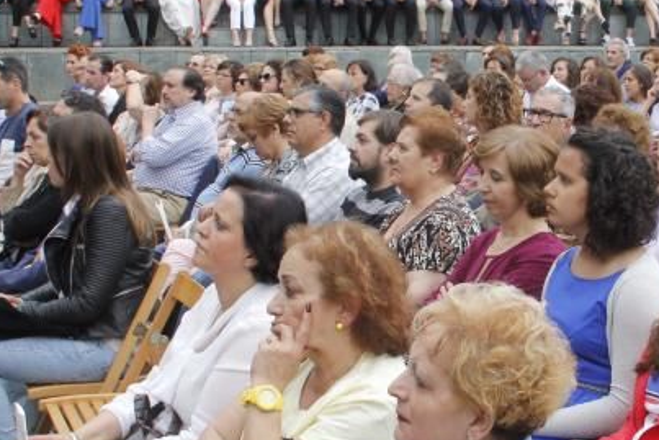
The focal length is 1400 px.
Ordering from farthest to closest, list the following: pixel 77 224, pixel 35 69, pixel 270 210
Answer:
pixel 35 69 > pixel 77 224 > pixel 270 210

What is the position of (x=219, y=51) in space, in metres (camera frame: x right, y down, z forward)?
(-1.26, -1.97, 16.63)

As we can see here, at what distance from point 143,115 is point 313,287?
707 cm

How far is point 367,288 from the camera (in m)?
3.22

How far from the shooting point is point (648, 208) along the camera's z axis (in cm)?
411

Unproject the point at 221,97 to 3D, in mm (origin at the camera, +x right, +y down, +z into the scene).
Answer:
(-827, -954, 11069)

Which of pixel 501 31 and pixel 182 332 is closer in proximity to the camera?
pixel 182 332

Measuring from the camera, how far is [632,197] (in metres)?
4.07

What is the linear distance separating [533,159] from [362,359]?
5.10 feet

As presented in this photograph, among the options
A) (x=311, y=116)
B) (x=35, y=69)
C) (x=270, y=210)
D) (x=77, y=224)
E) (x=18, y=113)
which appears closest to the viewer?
(x=270, y=210)

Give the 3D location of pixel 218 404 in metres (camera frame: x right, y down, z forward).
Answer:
(-0.29, 0.49, 3.82)

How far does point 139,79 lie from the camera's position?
10.9 m

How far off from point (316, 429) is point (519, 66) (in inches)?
350

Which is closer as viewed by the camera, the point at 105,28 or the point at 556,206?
the point at 556,206

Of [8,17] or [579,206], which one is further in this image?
[8,17]

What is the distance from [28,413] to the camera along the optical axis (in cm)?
599

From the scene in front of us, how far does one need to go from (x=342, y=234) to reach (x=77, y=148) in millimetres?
2329

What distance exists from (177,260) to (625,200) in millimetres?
1958

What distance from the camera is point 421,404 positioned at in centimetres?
248

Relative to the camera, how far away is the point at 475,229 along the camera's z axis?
5.35m

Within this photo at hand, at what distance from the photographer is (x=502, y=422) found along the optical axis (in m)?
2.47

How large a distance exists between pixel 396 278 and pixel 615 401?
85 centimetres

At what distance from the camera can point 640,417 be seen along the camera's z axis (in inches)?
141
